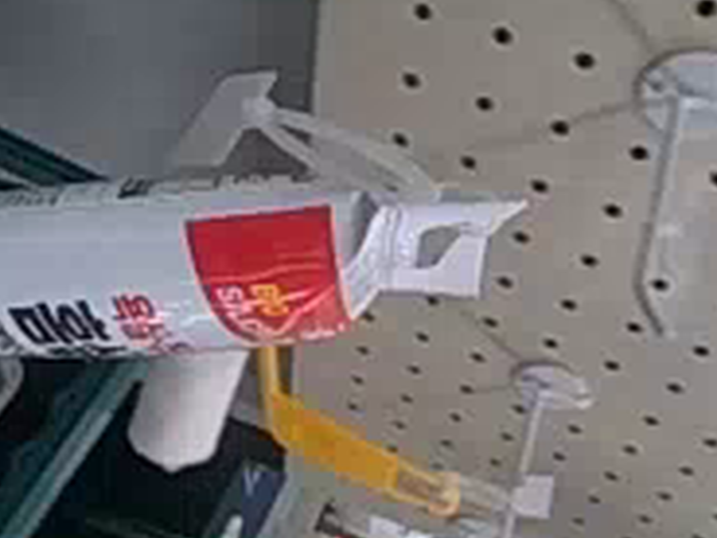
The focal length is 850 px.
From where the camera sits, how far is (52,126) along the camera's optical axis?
0.473m

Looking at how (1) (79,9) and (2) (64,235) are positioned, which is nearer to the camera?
(2) (64,235)

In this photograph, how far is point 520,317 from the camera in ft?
1.267

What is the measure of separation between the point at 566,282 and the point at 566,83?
9.6 cm

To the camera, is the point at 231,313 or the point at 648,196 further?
the point at 648,196

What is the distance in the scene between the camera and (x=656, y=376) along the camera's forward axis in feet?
1.249

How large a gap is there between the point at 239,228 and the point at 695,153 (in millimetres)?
241

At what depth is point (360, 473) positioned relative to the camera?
14.75 inches

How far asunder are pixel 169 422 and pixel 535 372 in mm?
173

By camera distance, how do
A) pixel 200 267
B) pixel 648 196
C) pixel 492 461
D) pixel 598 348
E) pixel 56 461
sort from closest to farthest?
pixel 200 267
pixel 56 461
pixel 648 196
pixel 598 348
pixel 492 461

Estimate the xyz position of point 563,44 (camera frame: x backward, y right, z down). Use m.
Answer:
(-0.286, 0.067, -0.074)

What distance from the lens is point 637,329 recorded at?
1.209ft

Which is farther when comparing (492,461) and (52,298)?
(492,461)

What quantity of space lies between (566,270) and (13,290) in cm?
28.4

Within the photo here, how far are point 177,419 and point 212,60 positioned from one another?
167mm

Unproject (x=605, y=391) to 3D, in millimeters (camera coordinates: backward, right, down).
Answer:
(-400, 116, 58)

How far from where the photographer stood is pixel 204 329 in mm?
101

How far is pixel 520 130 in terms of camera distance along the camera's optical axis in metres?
0.316

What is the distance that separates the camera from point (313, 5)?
351mm

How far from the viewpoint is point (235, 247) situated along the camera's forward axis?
9.6 centimetres

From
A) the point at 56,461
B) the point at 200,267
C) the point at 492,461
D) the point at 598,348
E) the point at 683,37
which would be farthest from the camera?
the point at 492,461

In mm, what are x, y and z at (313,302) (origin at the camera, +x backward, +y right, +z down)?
(-97, -5, 4)

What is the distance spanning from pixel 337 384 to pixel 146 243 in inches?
15.29
